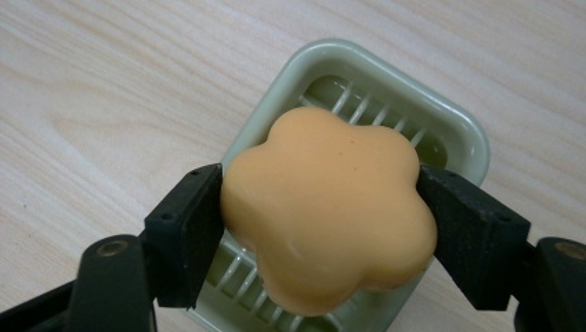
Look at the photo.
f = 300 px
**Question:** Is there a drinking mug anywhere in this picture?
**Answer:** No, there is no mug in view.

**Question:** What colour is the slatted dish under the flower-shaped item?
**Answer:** The dish is pale green.

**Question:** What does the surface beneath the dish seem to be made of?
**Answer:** It seems to be made of light wood or a wood-look material.

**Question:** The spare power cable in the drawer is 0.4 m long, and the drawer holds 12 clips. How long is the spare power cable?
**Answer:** 0.4 m

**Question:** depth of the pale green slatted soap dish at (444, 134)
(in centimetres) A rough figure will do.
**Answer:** 12 centimetres

